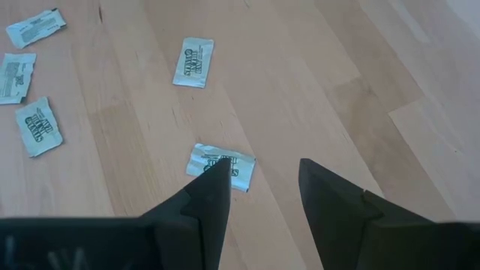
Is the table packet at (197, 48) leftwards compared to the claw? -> Yes.
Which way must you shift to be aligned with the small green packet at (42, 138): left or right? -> Left.
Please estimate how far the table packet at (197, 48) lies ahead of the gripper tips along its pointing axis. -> About 19.5 centimeters.
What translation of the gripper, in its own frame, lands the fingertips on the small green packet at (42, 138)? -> 20.7 centimeters left / 3.2 centimeters down / 12.7 centimeters forward.
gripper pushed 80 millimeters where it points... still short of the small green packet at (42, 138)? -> Yes.
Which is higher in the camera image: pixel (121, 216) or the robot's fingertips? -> The robot's fingertips.
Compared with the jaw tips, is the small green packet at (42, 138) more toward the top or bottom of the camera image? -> Top.
